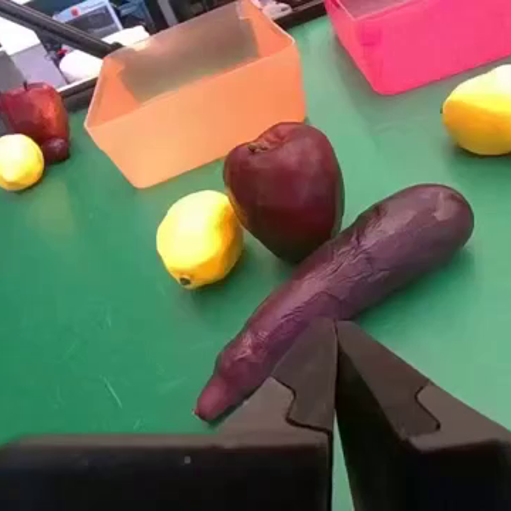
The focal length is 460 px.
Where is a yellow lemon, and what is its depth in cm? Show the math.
Position in the image: (13, 154)
Endpoints: (15, 135), (15, 190)
Apparent size = 190 − 135 = 55 px
Physical size ≈ 5.8 cm
Distance from the camera = focal length × physical size ÷ apparent size = 460 × 5.8 ÷ 55 = 48.5 cm
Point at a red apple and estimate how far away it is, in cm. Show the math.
Position in the image: (281, 169)
Endpoints: (240, 220), (338, 163)
Apparent size = √((338 − 240)² + (220 − 163)²) = 113 px
Physical size ≈ 6.0 cm
Distance from the camera = focal length × physical size ÷ apparent size = 460 × 6.0 ÷ 113 = 24.4 cm
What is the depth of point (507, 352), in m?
0.194
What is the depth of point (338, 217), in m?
0.255
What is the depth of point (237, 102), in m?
0.375
